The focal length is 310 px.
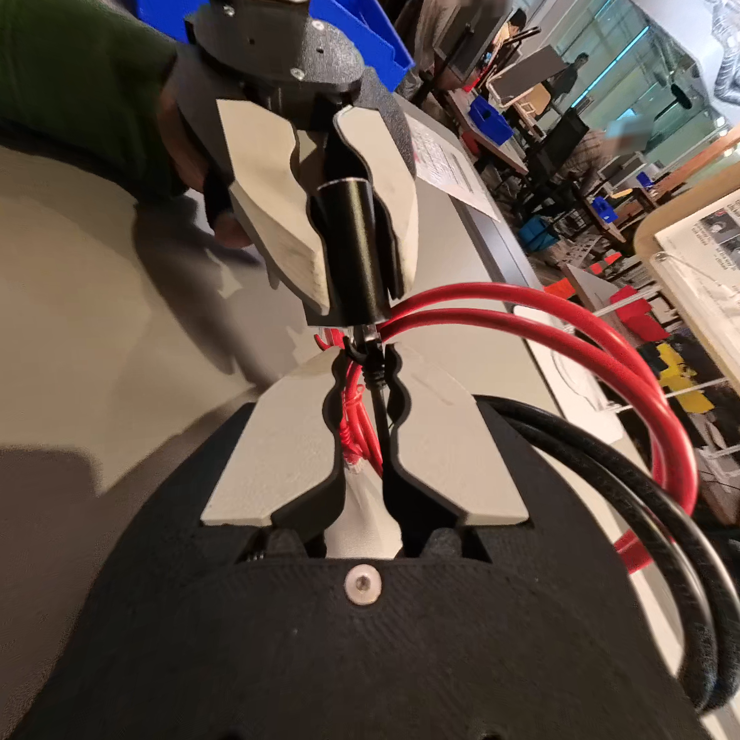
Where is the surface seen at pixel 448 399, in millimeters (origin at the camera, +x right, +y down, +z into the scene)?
(24, 9, 96)

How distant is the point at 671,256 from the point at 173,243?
1.847 ft

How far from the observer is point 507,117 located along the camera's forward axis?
4132 mm

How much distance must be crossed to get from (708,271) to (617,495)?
50.6cm

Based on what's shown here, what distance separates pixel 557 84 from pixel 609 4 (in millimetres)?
2120

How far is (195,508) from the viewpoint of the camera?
0.065m

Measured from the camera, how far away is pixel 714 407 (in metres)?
1.475

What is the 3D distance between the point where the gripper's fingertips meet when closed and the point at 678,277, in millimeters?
484

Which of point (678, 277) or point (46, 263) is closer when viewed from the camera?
point (46, 263)

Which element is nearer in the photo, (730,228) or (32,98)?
(32,98)

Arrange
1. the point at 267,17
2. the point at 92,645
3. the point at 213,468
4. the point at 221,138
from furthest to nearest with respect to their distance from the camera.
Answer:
1. the point at 267,17
2. the point at 221,138
3. the point at 213,468
4. the point at 92,645

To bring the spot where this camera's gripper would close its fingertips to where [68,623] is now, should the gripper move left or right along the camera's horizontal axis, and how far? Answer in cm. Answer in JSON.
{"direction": "left", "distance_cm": 11.0}

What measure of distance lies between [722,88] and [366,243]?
27.211 feet

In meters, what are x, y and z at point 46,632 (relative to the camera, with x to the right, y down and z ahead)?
(-0.116, 0.094, 0.111)

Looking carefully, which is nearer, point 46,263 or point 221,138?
point 221,138

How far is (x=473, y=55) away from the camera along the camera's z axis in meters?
1.574

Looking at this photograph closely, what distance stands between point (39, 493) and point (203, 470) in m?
0.110

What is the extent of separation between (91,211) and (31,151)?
0.047m

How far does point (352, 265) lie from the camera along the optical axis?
0.371ft

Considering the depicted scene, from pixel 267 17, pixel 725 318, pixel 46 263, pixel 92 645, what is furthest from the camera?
pixel 725 318

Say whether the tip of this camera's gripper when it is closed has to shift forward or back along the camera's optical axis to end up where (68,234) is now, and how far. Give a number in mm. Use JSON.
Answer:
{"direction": "forward", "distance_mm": 31}

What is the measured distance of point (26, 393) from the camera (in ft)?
0.449

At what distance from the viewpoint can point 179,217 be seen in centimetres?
22.1

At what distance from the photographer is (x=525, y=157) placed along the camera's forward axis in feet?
11.926

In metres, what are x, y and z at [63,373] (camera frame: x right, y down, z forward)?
(-0.145, 0.002, 0.147)

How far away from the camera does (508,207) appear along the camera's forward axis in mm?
3993

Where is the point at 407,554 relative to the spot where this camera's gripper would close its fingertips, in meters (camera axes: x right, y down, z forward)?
(0.025, 0.125, 0.051)
